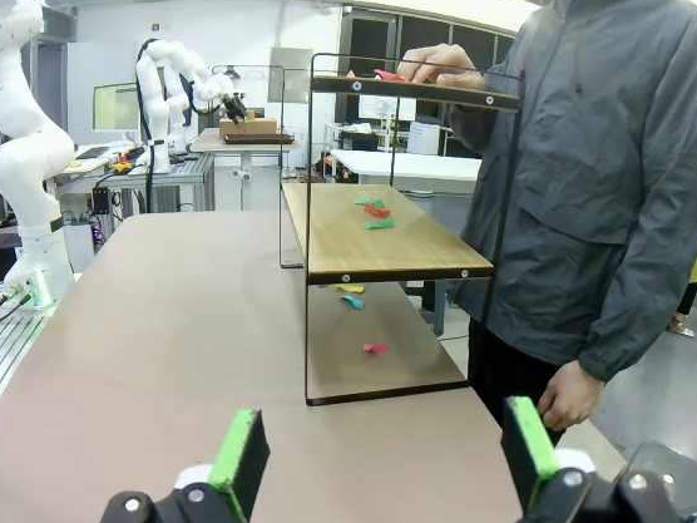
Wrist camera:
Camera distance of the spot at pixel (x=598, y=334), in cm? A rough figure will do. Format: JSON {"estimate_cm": 47}
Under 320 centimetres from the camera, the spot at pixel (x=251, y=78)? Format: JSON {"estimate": false}
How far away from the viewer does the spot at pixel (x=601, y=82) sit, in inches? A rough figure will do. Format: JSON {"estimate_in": 19}
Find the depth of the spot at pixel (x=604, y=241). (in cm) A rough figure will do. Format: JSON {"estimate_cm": 50}
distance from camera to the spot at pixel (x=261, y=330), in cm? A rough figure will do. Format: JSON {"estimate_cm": 63}
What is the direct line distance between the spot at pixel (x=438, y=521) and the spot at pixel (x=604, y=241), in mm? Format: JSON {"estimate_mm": 387}
